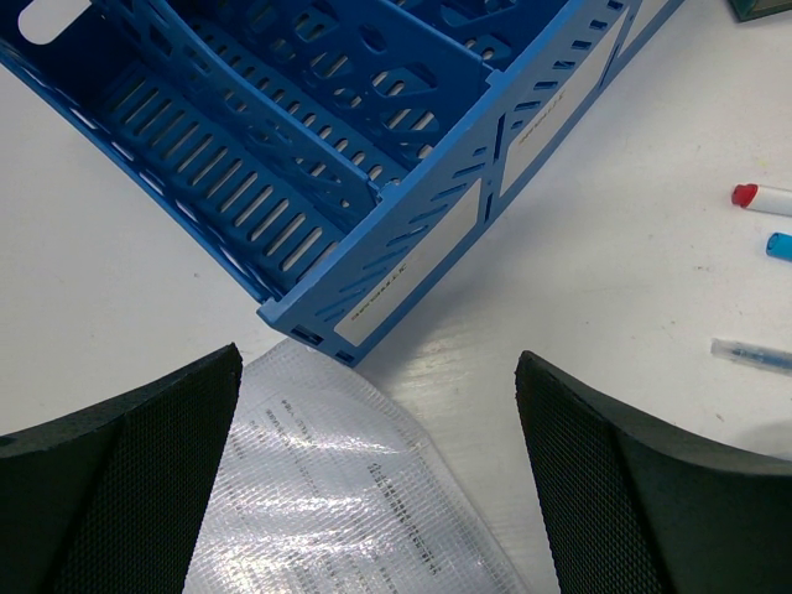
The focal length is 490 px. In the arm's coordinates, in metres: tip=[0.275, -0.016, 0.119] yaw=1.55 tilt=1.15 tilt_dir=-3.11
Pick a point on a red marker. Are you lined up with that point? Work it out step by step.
Red marker: pixel (762, 198)
Where the gripper would land, going straight down: (411, 388)
Offset right in the picture ≈ 0.187 m
Offset up in the picture ≈ 0.097 m
Picture right, in the arm's axes = (cos(yaw), sin(yaw)) = (cos(1.55), sin(1.55)) = (0.021, 1.000)
Picture up, in the arm's axes = (-sin(yaw), cos(yaw)) = (-1.000, 0.021)
Move = offset right × picture right + offset up × picture up = 0.187 × (0.021, 1.000) + 0.097 × (-1.000, 0.021) = (-0.093, 0.189) m
New position = tip + move = (0.275, -0.016) + (-0.093, 0.189) = (0.182, 0.173) m
Distance to move = √((-0.093)² + 0.189²) = 0.211 m
Lined up (within 0.02 m)? 0.211 ≥ 0.02, so no
